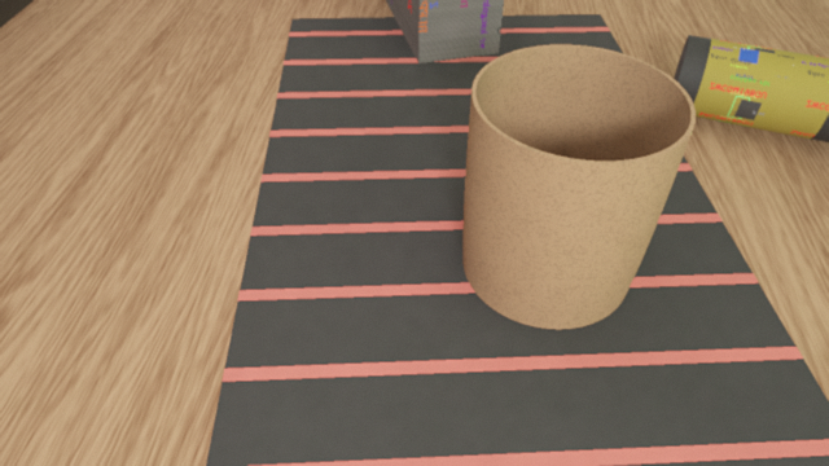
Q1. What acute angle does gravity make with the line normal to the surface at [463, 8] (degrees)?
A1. around 90°

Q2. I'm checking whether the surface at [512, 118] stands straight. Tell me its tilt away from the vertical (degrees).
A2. around 1°

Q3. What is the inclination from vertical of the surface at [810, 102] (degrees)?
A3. around 20°

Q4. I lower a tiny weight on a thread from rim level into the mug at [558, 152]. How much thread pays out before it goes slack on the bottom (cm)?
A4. around 10.5 cm

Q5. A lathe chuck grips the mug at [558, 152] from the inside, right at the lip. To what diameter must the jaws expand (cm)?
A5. around 9.6 cm

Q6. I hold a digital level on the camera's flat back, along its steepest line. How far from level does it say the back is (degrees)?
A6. around 46°

